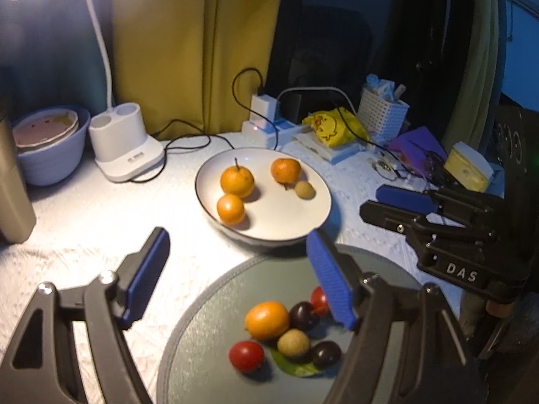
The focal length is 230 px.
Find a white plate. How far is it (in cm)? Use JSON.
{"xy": [279, 219], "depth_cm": 27.8}
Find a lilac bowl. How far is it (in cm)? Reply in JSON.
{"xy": [49, 164], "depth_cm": 23.0}
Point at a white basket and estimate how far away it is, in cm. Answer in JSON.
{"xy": [382, 118], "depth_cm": 43.8}
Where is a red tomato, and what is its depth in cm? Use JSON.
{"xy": [245, 356], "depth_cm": 13.1}
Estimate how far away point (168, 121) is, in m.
0.397
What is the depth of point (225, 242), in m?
0.249
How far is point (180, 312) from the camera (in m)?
0.177
